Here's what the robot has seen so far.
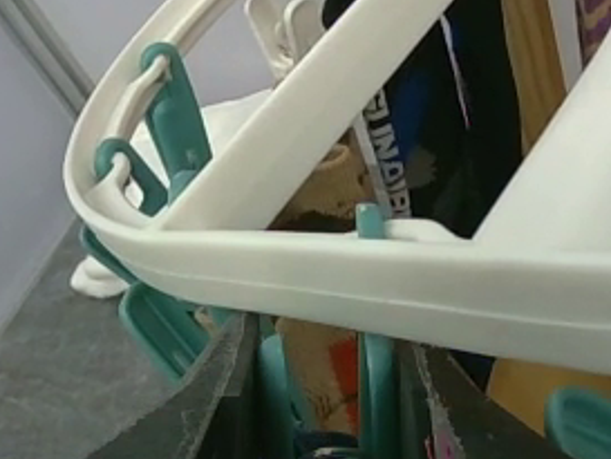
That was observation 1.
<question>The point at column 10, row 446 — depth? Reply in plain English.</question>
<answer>From where the picture was taken, the point at column 10, row 446 is about 29.1 inches away.</answer>
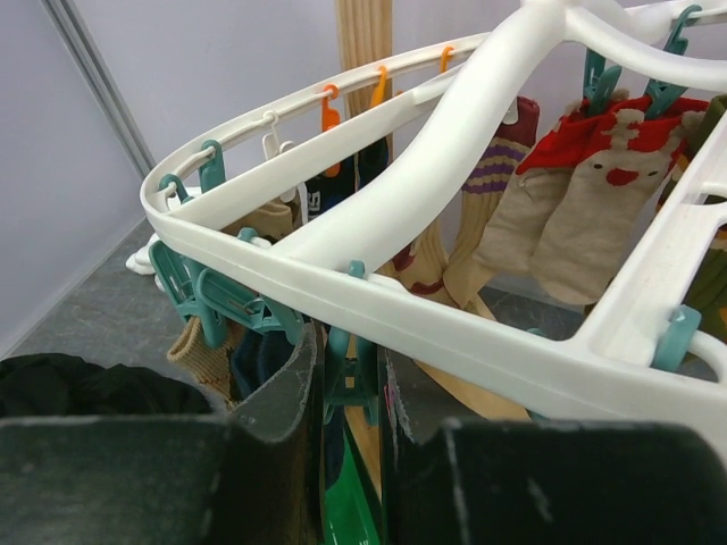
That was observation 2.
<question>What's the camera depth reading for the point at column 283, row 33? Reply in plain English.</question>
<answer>The camera is separated from the point at column 283, row 33 by 22.6 inches.</answer>
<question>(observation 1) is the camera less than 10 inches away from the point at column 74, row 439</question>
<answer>No</answer>
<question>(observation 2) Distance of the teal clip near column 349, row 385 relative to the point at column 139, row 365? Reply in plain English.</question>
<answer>Straight-line distance, the point at column 139, row 365 to the teal clip near column 349, row 385: 24.4 inches.</answer>
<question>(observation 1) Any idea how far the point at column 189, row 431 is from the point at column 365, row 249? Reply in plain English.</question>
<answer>The distance of the point at column 189, row 431 from the point at column 365, row 249 is about 1.5 inches.</answer>
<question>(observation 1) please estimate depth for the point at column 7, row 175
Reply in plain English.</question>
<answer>The point at column 7, row 175 sits 35.7 inches from the camera.</answer>
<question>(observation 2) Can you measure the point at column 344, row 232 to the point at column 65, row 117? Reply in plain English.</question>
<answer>The 3D distance between the point at column 344, row 232 and the point at column 65, row 117 comes to 31.9 inches.</answer>
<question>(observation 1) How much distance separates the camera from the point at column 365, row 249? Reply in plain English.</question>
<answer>The picture puts the point at column 365, row 249 at a depth of 4.8 inches.</answer>
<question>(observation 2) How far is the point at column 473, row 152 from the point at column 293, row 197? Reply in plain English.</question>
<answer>The actual distance between the point at column 473, row 152 and the point at column 293, row 197 is close to 4.0 inches.</answer>
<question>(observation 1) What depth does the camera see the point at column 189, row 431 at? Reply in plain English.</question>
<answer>The camera sees the point at column 189, row 431 at a depth of 3.8 inches.</answer>
